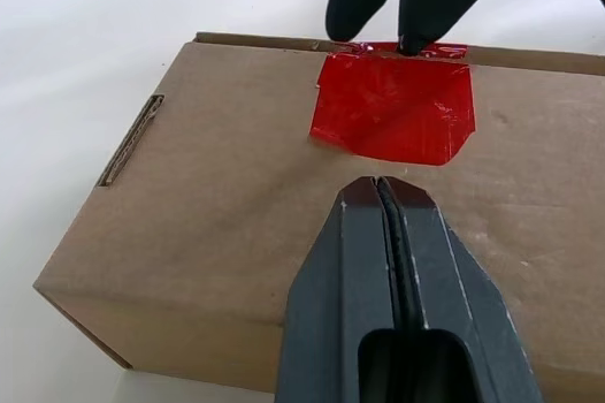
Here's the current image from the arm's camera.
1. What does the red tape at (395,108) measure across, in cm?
approximately 4.3 cm
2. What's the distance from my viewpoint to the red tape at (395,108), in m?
approximately 0.126 m
